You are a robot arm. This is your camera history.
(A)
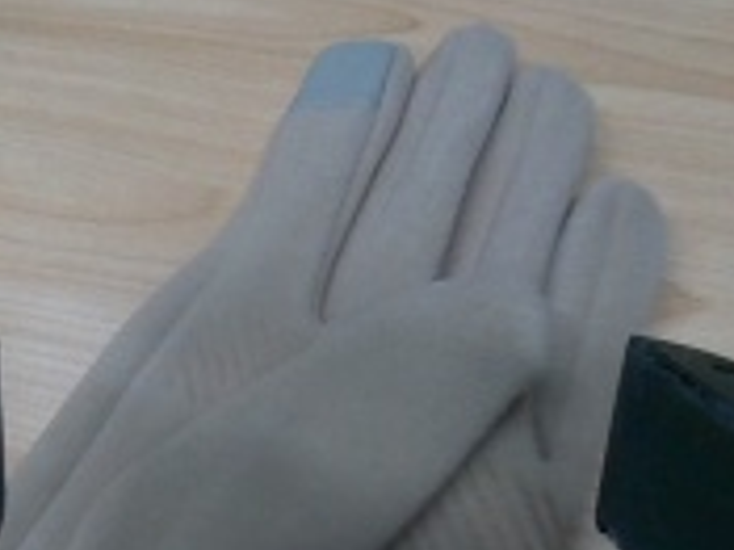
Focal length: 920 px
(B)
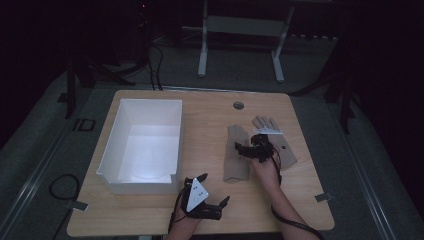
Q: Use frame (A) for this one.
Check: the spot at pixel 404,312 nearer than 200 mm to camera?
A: yes
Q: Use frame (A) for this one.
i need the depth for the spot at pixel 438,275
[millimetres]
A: 168 mm
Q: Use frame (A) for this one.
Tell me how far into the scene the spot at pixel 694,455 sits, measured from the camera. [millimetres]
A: 89 mm
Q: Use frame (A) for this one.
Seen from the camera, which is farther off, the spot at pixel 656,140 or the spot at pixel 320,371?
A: the spot at pixel 656,140
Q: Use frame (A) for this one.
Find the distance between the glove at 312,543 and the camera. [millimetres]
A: 129 mm
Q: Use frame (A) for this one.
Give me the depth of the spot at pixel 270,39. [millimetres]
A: 221 mm
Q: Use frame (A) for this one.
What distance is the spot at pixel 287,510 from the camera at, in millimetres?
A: 132 mm
